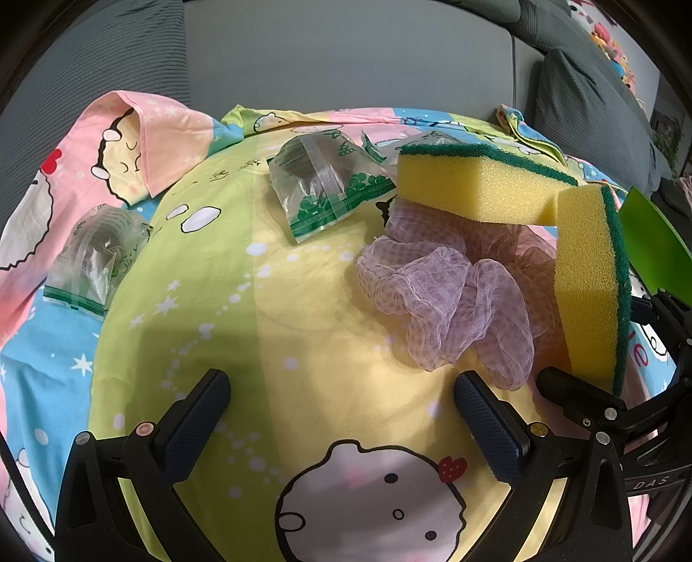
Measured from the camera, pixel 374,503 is 0.076 m away.
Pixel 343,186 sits 0.144 m from the camera.
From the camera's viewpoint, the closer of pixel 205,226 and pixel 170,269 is pixel 170,269.
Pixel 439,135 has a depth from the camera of 0.154 m.
